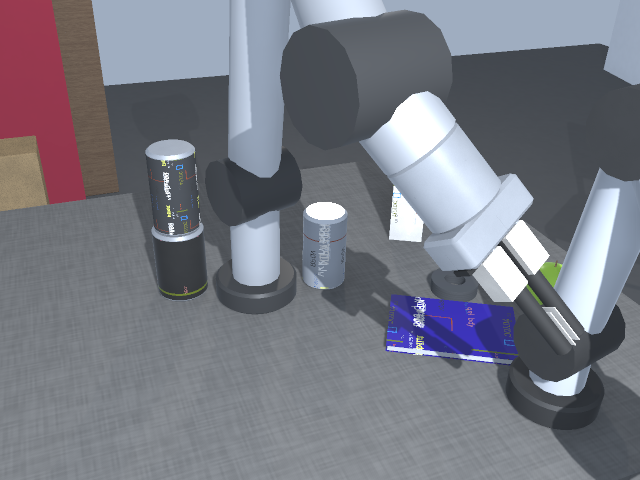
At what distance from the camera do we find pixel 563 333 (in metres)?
0.569

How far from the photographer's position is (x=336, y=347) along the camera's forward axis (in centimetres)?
89.2

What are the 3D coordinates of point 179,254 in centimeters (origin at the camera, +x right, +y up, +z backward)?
(-19.9, -2.1, -93.1)

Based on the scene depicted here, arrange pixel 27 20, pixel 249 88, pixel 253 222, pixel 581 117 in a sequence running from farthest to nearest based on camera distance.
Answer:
pixel 581 117 > pixel 27 20 > pixel 253 222 > pixel 249 88

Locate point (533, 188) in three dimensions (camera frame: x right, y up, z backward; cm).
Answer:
(115.0, 27.7, -353.8)

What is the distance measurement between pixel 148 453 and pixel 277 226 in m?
0.352

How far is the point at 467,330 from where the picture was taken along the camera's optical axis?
91.5cm

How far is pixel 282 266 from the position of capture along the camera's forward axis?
3.285ft

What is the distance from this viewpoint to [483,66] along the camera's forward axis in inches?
221.95

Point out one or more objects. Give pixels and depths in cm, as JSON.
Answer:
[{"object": "book", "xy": [451, 329], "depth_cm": 91.6}]

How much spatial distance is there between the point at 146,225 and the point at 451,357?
59.7cm

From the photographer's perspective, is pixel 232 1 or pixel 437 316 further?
pixel 437 316

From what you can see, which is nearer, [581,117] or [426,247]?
[426,247]

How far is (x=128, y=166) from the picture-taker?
3.666 metres

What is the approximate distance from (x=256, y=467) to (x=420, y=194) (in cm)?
37.6

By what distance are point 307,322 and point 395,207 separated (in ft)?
0.945

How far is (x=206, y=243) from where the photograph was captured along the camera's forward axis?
1.124 meters

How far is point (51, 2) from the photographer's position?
2738 millimetres
